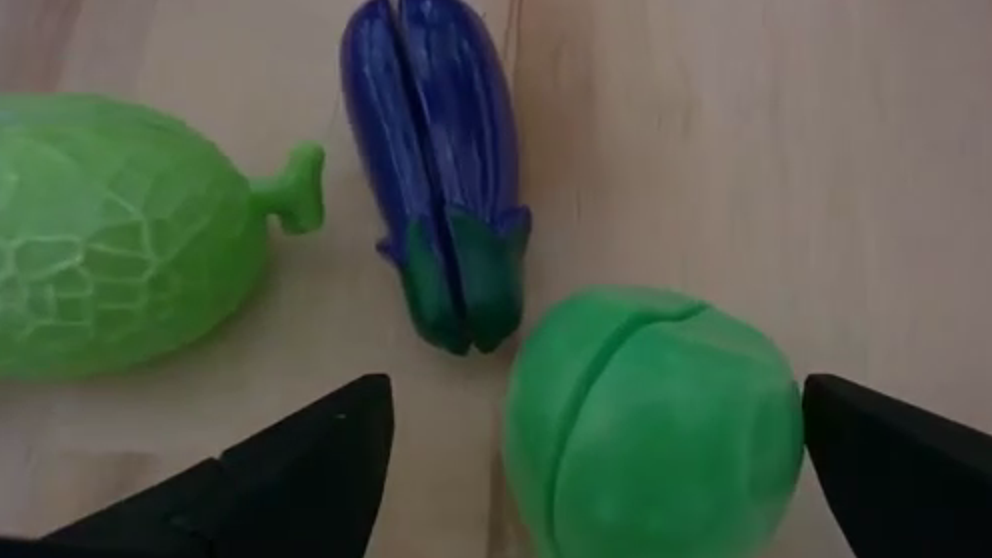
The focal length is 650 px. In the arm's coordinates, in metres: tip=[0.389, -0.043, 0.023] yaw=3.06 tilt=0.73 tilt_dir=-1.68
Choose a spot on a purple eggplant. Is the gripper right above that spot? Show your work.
Purple eggplant: pixel (435, 153)
Going straight down, the gripper lands at: (602, 410)
Gap right in the picture ≈ -0.031 m
Gap up in the picture ≈ 0.047 m
Picture right, in the arm's axes = (cos(yaw), sin(yaw)) = (cos(3.06), sin(3.06)) = (-0.997, 0.082)
Picture up, in the arm's axes = (-sin(yaw), cos(yaw)) = (-0.082, -0.997)
Move = gap right * picture right + gap up * picture up = -0.031 * (-0.997, 0.082) + 0.047 * (-0.082, -0.997) = (0.027, -0.049) m
Target = tip + move = (0.389, -0.043) + (0.027, -0.049) = (0.416, -0.092) m
Length of the move = sqrt(0.027^2 + (-0.049)^2) = 0.056 m
Lined up (within 0.02 m)? 0.056 >= 0.02, so no
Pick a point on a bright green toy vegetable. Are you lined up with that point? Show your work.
Bright green toy vegetable: pixel (649, 453)
Going straight down, the gripper lands at: (602, 410)
Gap right in the picture ≈ 0.004 m
Gap up in the picture ≈ -0.010 m
Picture right, in the arm's axes = (cos(yaw), sin(yaw)) = (cos(3.06), sin(3.06)) = (-0.997, 0.082)
Picture up, in the arm's axes = (-sin(yaw), cos(yaw)) = (-0.082, -0.997)
Move = gap right * picture right + gap up * picture up = 0.004 * (-0.997, 0.082) + (-0.010) * (-0.082, -0.997) = (-0.003, 0.010) m
Target = tip + move = (0.389, -0.043) + (-0.003, 0.010) = (0.386, -0.033) m
Length of the move = sqrt((-0.003)^2 + 0.010^2) = 0.010 m
Lined up (within 0.02 m)? 0.010 < 0.02, so yes
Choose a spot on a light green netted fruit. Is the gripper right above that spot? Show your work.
Light green netted fruit: pixel (69, 233)
Going straight down, the gripper lands at: (602, 410)
Gap right in the picture ≈ -0.086 m
Gap up in the picture ≈ 0.024 m
Picture right, in the arm's axes = (cos(yaw), sin(yaw)) = (cos(3.06), sin(3.06)) = (-0.997, 0.082)
Picture up, in the arm's axes = (-sin(yaw), cos(yaw)) = (-0.082, -0.997)
Move = gap right * picture right + gap up * picture up = -0.086 * (-0.997, 0.082) + 0.024 * (-0.082, -0.997) = (0.084, -0.031) m
Target = tip + move = (0.389, -0.043) + (0.084, -0.031) = (0.473, -0.074) m
Length of the move = sqrt(0.084^2 + (-0.031)^2) = 0.090 m
Lined up (within 0.02 m)? 0.090 >= 0.02, so no
